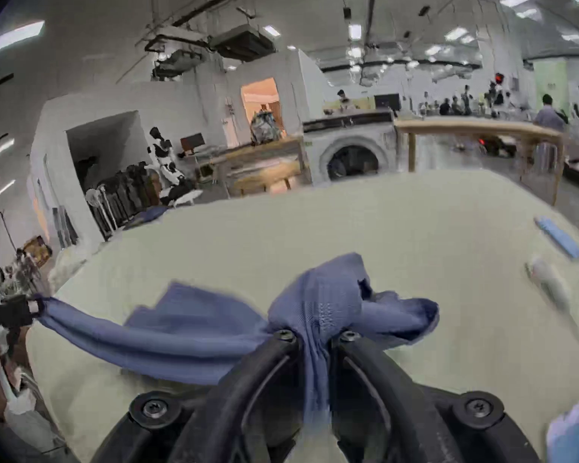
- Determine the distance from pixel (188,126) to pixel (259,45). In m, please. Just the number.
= 2.95
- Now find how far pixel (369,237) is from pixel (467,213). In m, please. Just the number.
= 0.30
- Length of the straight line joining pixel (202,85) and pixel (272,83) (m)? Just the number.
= 2.08
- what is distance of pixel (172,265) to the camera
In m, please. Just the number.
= 0.60
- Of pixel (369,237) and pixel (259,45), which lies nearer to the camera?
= pixel (369,237)
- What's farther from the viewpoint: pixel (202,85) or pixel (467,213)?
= pixel (202,85)
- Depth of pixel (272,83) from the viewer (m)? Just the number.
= 5.38
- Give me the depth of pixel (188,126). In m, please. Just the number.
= 5.26
